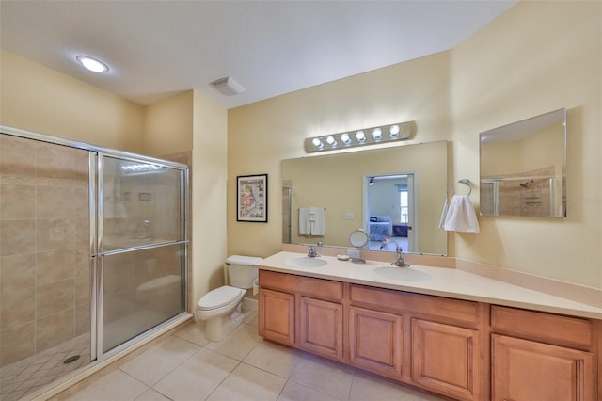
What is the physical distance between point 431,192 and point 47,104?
3545 millimetres

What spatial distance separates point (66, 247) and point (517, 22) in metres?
4.06

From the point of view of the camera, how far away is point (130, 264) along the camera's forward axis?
2037 mm

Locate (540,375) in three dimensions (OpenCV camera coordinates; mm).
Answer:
(1276, 930, 1062)

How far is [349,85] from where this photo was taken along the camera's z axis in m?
2.04

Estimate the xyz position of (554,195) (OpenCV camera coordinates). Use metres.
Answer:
(1.48, -0.03, 1.16)

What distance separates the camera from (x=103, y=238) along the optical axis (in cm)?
172

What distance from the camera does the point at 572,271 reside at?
110 centimetres

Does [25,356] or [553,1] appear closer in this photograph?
[553,1]

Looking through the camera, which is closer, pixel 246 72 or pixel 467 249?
pixel 467 249

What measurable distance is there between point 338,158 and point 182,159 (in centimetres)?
178

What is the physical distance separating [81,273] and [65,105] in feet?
5.42

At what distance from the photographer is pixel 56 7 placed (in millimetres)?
1269

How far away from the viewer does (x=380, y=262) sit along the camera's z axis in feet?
6.17

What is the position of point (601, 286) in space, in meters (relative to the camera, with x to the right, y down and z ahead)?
(1.52, 0.43, 1.01)

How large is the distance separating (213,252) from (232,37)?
7.20 ft

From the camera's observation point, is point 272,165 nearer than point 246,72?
No

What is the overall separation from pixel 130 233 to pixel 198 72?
174 cm

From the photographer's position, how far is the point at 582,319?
996mm

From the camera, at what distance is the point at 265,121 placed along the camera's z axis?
2449 millimetres

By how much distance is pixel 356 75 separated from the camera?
1997 millimetres
